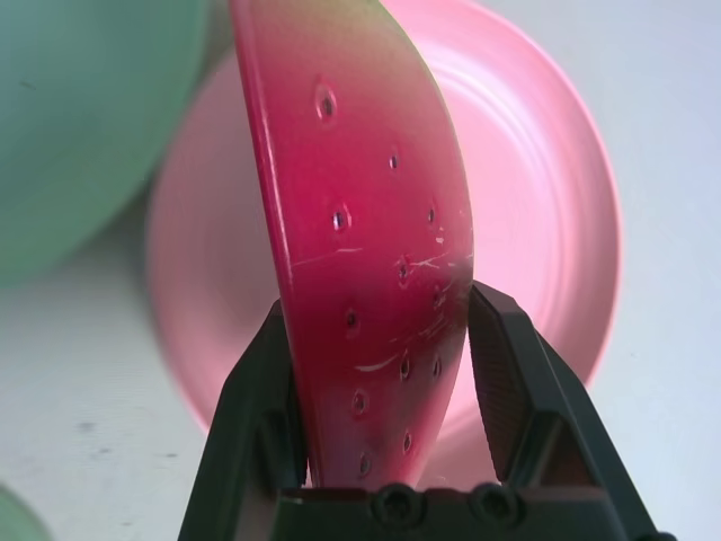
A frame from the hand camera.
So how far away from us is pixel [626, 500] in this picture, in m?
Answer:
roughly 0.065 m
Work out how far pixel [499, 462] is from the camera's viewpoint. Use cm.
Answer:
roughly 9.3 cm
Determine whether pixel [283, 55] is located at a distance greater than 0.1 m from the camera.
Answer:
no
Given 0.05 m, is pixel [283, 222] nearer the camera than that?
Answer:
no
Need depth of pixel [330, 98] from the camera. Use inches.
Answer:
roughly 2.8 in
